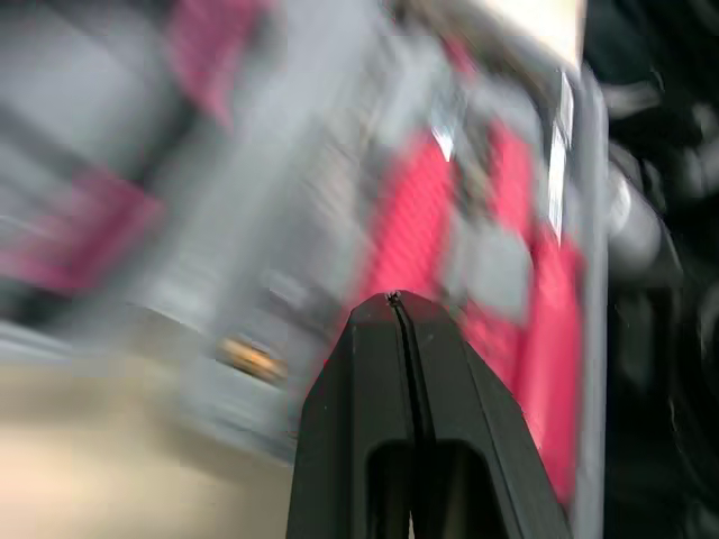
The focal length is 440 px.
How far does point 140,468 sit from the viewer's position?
85 millimetres

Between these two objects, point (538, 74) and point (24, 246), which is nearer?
point (24, 246)

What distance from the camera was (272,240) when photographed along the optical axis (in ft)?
0.333

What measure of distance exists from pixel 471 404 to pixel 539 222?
9.6 cm

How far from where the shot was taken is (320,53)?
0.128m

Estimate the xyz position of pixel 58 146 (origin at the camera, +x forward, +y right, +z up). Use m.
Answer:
(0.092, -0.063, 0.027)

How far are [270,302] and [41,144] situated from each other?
0.188ft

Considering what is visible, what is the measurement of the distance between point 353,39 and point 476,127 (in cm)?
4.8

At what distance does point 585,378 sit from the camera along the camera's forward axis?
13.1 centimetres

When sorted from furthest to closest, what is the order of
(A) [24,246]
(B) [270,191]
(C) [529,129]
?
(C) [529,129] → (B) [270,191] → (A) [24,246]

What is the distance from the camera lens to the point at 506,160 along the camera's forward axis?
0.146 meters

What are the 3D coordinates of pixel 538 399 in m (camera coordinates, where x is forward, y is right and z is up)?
(0.114, 0.047, -0.033)

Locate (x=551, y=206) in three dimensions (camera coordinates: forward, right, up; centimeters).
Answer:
(14.7, 6.5, 2.3)

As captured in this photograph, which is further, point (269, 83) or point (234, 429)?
point (269, 83)

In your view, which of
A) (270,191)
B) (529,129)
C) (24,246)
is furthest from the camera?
(529,129)

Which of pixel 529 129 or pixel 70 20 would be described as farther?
pixel 529 129

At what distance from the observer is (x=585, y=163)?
0.558ft

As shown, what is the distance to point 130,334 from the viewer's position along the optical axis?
85 mm

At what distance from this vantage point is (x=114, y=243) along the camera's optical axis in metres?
0.091

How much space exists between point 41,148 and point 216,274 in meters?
0.044

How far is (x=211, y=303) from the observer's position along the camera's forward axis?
9.1 centimetres

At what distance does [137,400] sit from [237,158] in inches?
2.25
